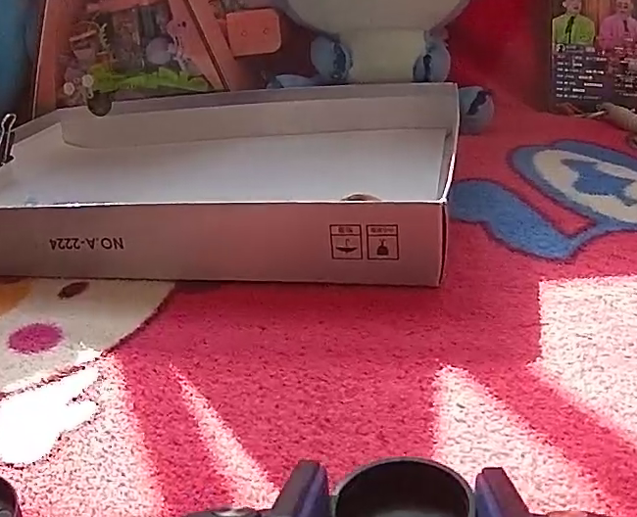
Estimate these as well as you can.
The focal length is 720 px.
(1) Quick one: the spot at pixel (305, 493) or the spot at pixel (54, 54), which is farther out from the camera?
Solution: spot at pixel (54, 54)
(2) Is the separation between the spot at pixel (459, 352) and the camera under 300 mm? True or false?
Solution: True.
(3) Find the distance between the spot at pixel (556, 52) and the camera. Report lengths in millimeters. Number only.
Solution: 535
(4) Could you figure out which of the spot at pixel (323, 60) and the spot at pixel (542, 459) is farther away?
Solution: spot at pixel (323, 60)
(5) the camera and the spot at pixel (232, 68) more than 700 mm apart? True or false?
Solution: False.
(6) In the actual world, the spot at pixel (542, 459) is how far from the spot at pixel (54, 54) in millimeters? Number only.
Solution: 483
